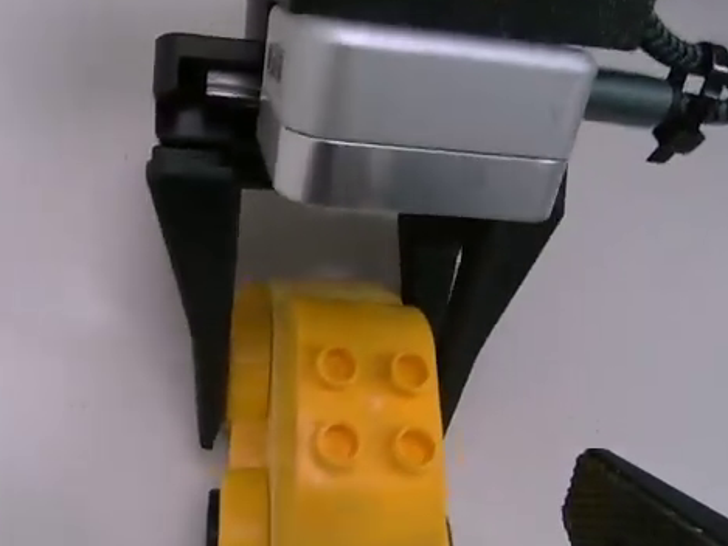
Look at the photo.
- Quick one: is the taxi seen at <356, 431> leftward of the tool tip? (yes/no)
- No.
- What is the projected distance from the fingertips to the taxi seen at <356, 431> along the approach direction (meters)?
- To be level with the taxi seen at <356, 431>, the gripper must still advance 0.029 meters.
